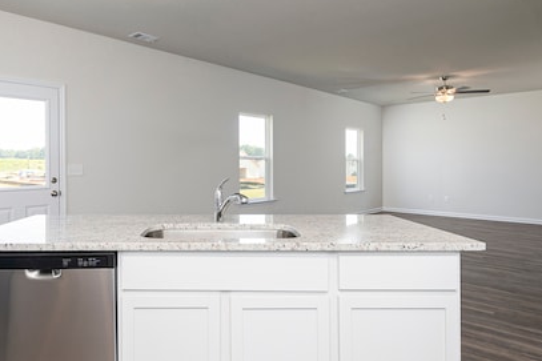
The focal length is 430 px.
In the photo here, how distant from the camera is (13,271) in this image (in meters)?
1.62

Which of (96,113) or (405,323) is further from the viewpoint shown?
(96,113)

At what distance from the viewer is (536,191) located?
8833 mm

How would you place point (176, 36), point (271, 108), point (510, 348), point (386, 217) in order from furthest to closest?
1. point (271, 108)
2. point (176, 36)
3. point (510, 348)
4. point (386, 217)

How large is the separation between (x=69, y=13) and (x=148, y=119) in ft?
5.21

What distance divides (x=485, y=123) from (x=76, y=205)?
26.9ft

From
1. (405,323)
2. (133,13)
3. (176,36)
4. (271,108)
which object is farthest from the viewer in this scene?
(271,108)

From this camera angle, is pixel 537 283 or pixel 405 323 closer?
pixel 405 323

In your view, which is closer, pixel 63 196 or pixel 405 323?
pixel 405 323

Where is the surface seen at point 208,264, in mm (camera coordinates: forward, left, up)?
(1757, 264, -343)

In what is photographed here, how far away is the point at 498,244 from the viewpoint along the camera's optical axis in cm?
673

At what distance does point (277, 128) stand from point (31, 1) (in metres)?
4.52

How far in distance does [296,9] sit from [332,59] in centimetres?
198

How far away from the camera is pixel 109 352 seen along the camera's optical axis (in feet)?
5.62

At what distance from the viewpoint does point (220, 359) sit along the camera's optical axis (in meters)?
1.78

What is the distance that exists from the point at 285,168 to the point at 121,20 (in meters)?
4.17

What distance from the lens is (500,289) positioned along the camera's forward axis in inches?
171

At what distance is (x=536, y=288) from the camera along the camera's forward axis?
4432 millimetres

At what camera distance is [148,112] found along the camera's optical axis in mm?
5030

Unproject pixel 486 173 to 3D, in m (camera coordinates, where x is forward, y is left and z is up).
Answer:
(9.34, -4.27, 0.16)

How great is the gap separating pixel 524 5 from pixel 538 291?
2.56 m

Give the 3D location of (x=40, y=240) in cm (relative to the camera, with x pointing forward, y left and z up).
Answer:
(168, 96, -25)

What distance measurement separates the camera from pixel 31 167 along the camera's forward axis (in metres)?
3.89
